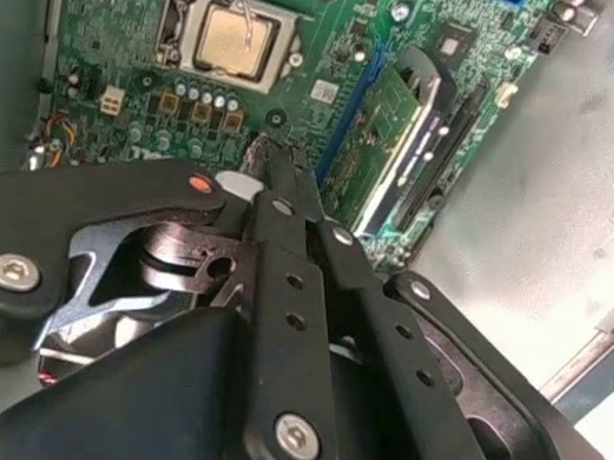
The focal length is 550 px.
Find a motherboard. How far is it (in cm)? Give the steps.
Position in the image: (360, 22)
Edge pixels: (61, 16), (521, 82)
Apparent size = sqrt((521 - 61)^2 + (82 - 16)^2) = 465 px
True size ≈ 24.8 cm
Depth = focal length * true size / apparent size = 550 * 24.8 / 465 = 29.3 cm
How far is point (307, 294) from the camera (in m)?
0.09
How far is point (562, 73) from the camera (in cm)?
27.2
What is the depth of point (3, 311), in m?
0.07
